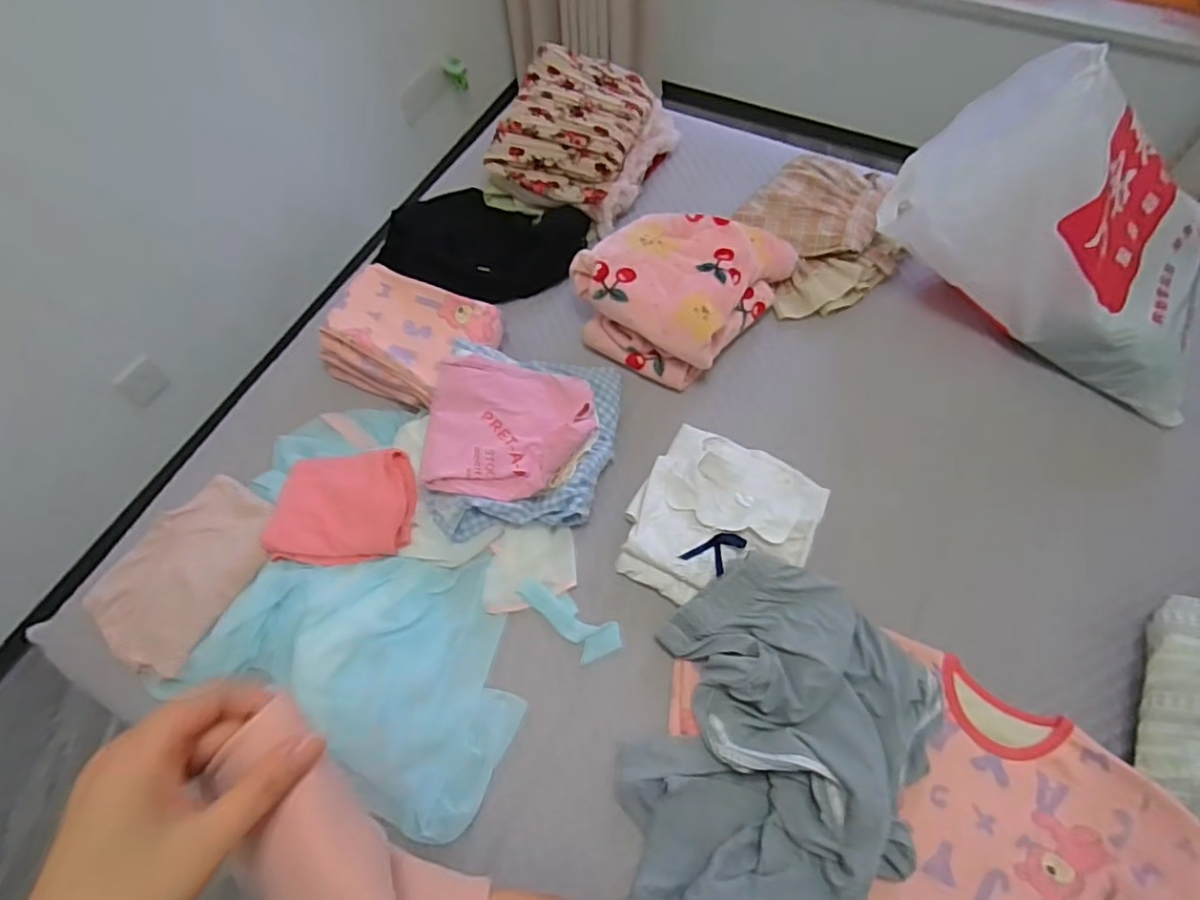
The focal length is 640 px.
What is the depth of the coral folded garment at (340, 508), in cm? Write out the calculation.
Endpoints: (269, 515), (415, 515)
Physical size ≈ 20.9 cm
Apparent size = 415 - 269 = 146 px
Depth = focal length × physical size / apparent size = 640 × 20.9 / 146 = 91.6 cm
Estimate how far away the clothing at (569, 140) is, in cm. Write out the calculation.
Endpoints: (584, 55), (522, 212)
Physical size ≈ 31.6 cm
Apparent size = √((584 - 522)² + (212 - 55)²) = 169 px
Depth = focal length × physical size / apparent size = 640 × 31.6 / 169 = 119.7 cm
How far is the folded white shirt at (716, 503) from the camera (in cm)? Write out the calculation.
Endpoints: (632, 499), (805, 565)
Physical size ≈ 26.2 cm
Apparent size = √((805 - 632)² + (565 - 499)²) = 185 px
Depth = focal length × physical size / apparent size = 640 × 26.2 / 185 = 90.6 cm
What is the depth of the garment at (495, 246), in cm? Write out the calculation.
Endpoints: (388, 224), (571, 261)
Physical size ≈ 34.5 cm
Apparent size = √((571 - 388)² + (261 - 224)²) = 187 px
Depth = focal length × physical size / apparent size = 640 × 34.5 / 187 = 118.1 cm
